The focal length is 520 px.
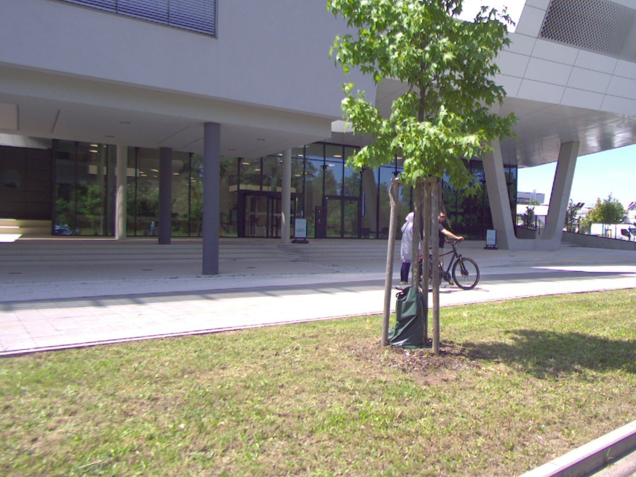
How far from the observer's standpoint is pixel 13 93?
12923 mm

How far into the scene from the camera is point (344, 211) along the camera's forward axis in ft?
109

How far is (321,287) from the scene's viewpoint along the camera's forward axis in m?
11.5

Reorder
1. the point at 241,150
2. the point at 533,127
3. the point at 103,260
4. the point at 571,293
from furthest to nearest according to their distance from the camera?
the point at 533,127 → the point at 241,150 → the point at 103,260 → the point at 571,293

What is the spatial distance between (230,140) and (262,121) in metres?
2.77

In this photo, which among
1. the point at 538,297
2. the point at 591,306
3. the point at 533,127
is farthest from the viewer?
the point at 533,127

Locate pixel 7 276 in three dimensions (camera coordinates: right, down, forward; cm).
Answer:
(-780, 93, 1417)

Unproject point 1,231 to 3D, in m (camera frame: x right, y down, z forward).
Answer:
(-15.21, -0.35, 27.08)

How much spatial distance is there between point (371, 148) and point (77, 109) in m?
11.5

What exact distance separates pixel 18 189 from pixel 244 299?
82.8 ft

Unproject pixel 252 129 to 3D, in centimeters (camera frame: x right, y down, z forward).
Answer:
(-193, -316, 1601)

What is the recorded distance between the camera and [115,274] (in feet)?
48.8

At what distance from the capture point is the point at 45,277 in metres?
14.2

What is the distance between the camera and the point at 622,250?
31399 mm

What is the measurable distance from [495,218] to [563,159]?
22.7ft

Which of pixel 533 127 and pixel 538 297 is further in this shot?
pixel 533 127

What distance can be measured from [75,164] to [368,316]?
29164 millimetres

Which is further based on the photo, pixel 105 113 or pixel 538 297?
pixel 105 113

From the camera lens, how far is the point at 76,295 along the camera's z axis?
390 inches

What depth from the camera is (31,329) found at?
6.88 meters

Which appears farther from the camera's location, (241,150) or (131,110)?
(241,150)

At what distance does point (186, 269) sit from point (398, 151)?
40.4 feet

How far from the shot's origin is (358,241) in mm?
29106
